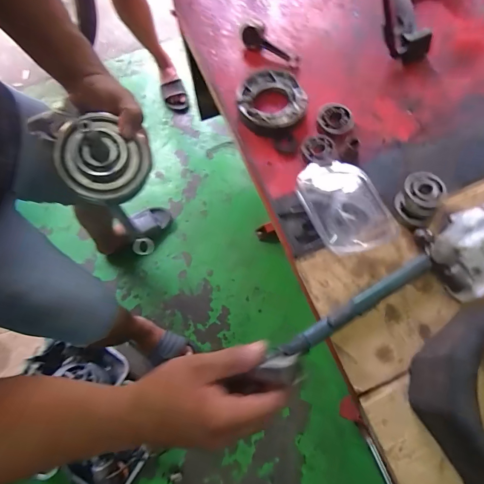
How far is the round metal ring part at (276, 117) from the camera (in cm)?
59.1
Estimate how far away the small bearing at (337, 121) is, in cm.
57.7
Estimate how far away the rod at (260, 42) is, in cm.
63.0
